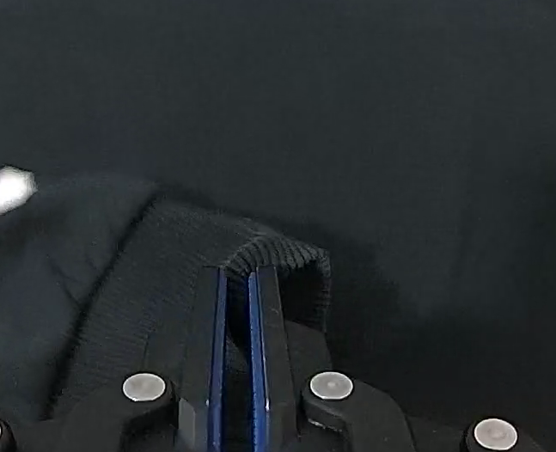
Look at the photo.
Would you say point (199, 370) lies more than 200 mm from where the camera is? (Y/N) N
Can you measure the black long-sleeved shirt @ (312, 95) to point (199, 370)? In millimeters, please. about 119 mm
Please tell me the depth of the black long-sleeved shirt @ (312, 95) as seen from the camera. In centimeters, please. about 17.6 cm
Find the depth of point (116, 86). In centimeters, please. about 18.1 cm
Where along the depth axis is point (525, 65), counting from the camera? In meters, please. about 0.181 m
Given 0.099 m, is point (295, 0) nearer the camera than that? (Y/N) N
